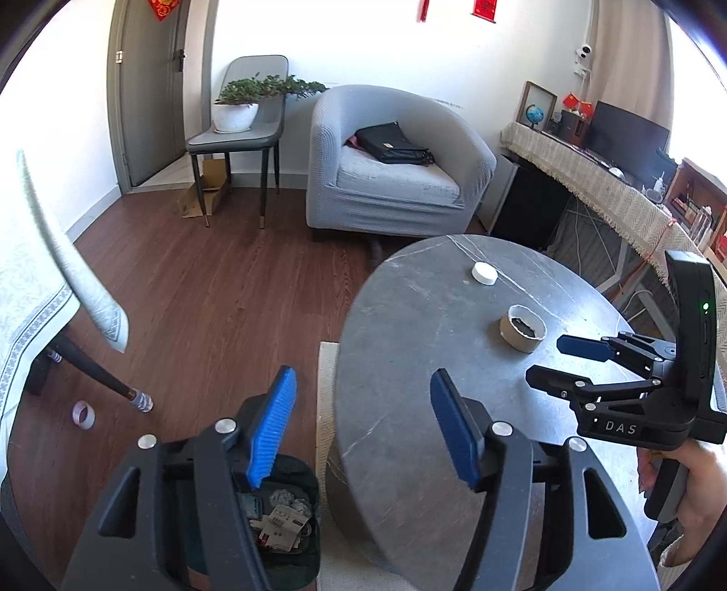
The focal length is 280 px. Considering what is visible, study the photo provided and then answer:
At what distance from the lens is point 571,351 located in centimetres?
19.0

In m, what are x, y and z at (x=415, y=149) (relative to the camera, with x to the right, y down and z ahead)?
(0.233, -0.653, 1.060)

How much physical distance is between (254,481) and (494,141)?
1827 millimetres

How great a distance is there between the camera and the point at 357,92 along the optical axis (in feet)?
3.46

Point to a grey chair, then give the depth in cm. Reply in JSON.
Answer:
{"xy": [248, 136], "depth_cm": 94.8}

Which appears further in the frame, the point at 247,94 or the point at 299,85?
the point at 299,85

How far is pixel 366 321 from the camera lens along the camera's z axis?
23.7 centimetres

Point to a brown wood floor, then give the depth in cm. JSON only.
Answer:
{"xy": [219, 296], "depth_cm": 89.9}

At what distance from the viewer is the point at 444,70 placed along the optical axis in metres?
1.05

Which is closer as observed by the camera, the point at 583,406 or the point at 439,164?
the point at 583,406

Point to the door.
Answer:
(145, 91)

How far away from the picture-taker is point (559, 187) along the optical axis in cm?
122.4

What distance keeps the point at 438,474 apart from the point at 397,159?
3.703 feet

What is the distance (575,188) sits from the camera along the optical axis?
0.85 meters

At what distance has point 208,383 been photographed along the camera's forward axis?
2.207ft

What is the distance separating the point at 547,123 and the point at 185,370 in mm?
2142

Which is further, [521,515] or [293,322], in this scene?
[293,322]

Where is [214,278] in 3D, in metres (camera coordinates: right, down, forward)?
(-0.555, -0.084, 0.953)

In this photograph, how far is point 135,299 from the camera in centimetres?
81.6

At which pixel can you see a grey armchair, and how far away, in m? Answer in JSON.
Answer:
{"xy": [390, 168], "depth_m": 0.971}

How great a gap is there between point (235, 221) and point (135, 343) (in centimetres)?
77.2
